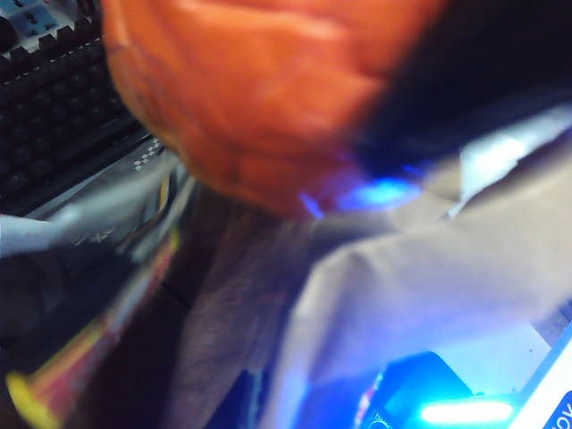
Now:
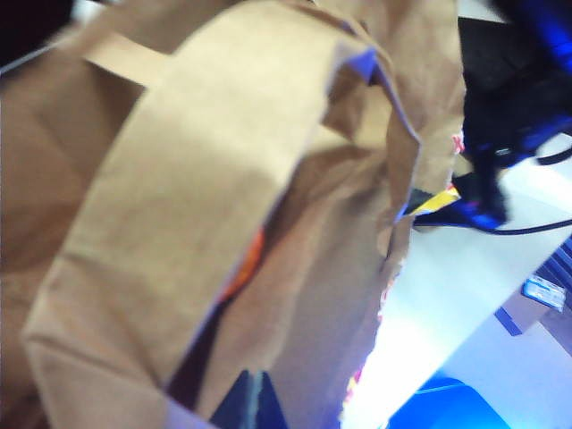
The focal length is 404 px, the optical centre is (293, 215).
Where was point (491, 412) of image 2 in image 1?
[451, 375]
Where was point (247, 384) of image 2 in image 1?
on the gripper
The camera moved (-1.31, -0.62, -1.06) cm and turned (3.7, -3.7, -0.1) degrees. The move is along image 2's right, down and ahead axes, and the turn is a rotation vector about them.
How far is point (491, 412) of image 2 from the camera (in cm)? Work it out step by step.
Match in image 1: (451, 375)
Lens distortion: small
With the camera's turn undone = (451, 375) rotated by (-3.7, 3.7, 0.1) degrees = (487, 411)
Shift in x = 487 − 491 = -4 px, too small to triangulate
Depth ≈ 99.1 cm
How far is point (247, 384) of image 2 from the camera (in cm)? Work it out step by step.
Match in image 1: it moves with the camera, so can't triangulate
Depth ≈ 8.7 cm
